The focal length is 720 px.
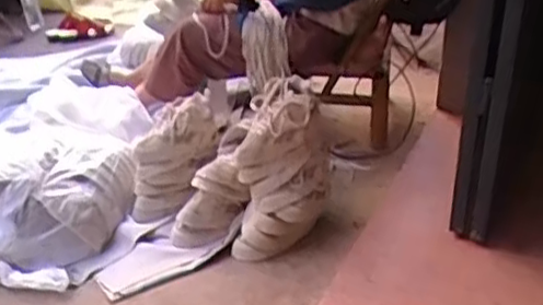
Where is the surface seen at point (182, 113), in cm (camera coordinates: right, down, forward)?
(-21.4, -9.4, 173.5)

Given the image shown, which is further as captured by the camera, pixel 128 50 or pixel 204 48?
pixel 128 50

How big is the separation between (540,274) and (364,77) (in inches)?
29.23

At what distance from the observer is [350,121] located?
84.95 inches

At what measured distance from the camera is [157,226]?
167.8cm

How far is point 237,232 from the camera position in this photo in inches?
63.65

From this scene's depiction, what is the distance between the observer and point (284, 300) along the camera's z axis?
4.935 ft

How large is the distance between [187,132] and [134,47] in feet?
3.224

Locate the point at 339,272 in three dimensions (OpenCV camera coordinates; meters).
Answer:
(0.144, 0.253, 1.510)

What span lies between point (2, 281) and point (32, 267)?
94 mm

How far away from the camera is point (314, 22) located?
1964mm

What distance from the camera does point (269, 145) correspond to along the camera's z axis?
1597 millimetres

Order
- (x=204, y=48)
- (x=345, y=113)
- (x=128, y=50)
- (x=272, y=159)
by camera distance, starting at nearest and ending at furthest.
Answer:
(x=272, y=159) → (x=204, y=48) → (x=345, y=113) → (x=128, y=50)

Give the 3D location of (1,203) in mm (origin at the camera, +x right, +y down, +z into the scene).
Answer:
(-590, 112, 1580)

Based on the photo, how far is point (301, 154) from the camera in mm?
1661

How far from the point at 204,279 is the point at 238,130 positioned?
0.391m

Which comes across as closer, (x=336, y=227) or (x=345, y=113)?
(x=336, y=227)

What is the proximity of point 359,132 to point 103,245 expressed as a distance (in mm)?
848

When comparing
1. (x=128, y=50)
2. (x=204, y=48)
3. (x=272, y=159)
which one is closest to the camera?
(x=272, y=159)

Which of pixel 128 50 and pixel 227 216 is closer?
pixel 227 216

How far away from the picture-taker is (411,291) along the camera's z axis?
1.464 metres

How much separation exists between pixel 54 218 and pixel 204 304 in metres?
0.395

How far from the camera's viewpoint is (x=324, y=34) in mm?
2010
